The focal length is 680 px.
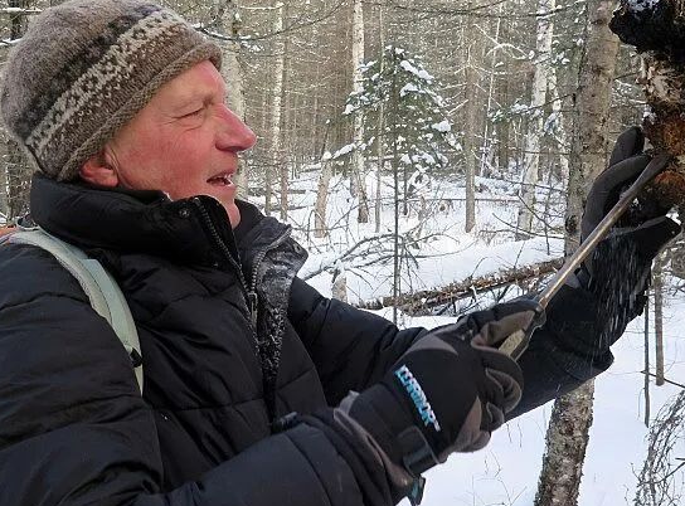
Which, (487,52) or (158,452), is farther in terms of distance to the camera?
(487,52)

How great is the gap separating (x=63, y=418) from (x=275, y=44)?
511 inches

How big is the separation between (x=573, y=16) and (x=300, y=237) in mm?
9364

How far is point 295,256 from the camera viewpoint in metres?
1.56

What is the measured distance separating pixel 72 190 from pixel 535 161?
8.94 meters

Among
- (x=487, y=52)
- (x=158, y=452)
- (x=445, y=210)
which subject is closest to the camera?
(x=158, y=452)

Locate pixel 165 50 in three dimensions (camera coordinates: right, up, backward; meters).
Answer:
(-0.37, 0.42, -1.38)

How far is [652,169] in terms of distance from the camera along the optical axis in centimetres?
143

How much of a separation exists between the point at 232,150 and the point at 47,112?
379 millimetres

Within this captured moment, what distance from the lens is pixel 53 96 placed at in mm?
1354

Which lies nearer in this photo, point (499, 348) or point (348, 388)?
point (499, 348)

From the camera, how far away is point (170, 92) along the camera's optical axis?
140 centimetres

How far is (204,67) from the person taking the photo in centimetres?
146

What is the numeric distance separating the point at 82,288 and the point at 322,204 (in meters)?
13.3

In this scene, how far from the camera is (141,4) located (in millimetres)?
1441

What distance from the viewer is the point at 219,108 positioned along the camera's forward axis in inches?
58.1

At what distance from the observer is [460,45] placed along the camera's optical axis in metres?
19.0

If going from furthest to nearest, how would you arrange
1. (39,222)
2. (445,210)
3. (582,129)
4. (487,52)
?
1. (487,52)
2. (445,210)
3. (582,129)
4. (39,222)

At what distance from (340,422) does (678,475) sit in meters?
5.92

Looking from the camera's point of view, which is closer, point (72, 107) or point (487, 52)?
point (72, 107)

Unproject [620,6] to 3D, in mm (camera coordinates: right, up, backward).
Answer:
(568, 503, -1344)

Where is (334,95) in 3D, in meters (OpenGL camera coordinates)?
(-0.33, 6.30, -26.54)

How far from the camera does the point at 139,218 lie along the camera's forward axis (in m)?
1.20
